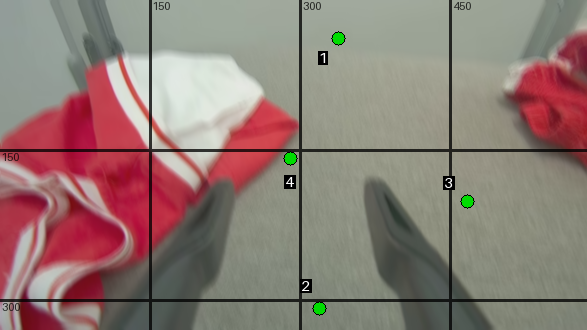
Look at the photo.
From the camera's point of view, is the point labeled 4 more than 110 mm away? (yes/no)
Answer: Yes.
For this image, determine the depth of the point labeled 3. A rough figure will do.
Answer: Seen from the camera, the point labeled 3 lies at a depth of 223 mm.
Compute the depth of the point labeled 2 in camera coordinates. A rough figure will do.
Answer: The camera sees the point labeled 2 at a depth of 175 mm.
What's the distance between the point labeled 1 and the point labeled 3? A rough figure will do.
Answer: The distance from the point labeled 1 to the point labeled 3 is 608 mm.
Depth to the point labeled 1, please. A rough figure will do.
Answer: From the look of it, the point labeled 1 is 744 mm from the camera.
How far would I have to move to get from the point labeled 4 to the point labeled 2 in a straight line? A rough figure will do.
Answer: Between the point labeled 4 and the point labeled 2, the distance is 118 mm.
